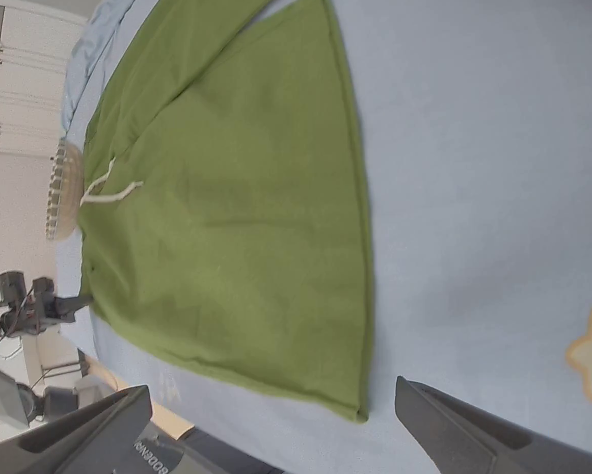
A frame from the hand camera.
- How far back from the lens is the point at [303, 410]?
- Estimated at 141 mm.
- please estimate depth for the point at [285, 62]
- The depth is 159 mm.
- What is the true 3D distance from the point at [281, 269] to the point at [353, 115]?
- My estimate is 91 mm.
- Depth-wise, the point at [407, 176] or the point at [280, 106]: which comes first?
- Going with the point at [407, 176].
